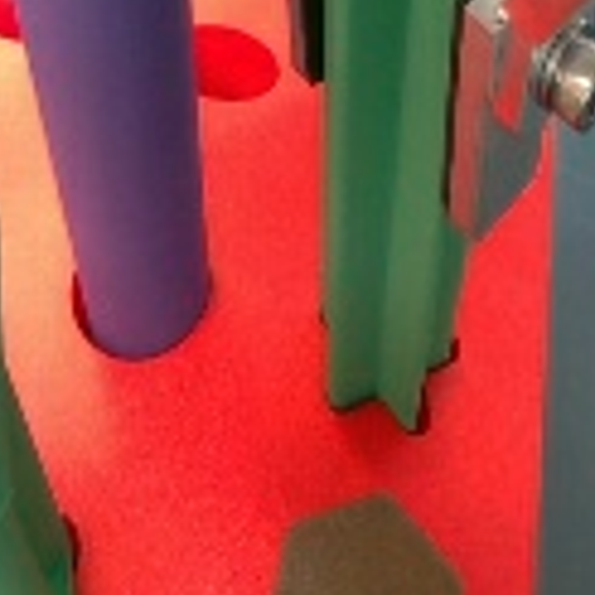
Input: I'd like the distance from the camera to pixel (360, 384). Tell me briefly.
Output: Roughly 18.2 centimetres.
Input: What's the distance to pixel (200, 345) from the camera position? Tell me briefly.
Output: Somewhere near 19.3 centimetres.
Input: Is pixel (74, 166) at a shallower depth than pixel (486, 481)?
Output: yes
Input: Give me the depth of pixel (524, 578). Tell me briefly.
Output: 16.9 centimetres from the camera.
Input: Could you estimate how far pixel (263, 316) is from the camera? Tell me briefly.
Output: 19.8 centimetres.
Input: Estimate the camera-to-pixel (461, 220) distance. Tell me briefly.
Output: Looks like 13.0 centimetres.
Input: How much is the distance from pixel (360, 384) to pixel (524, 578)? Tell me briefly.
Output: That's roughly 5.0 centimetres.
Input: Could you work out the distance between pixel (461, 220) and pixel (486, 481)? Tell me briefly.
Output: Somewhere around 6.8 centimetres.
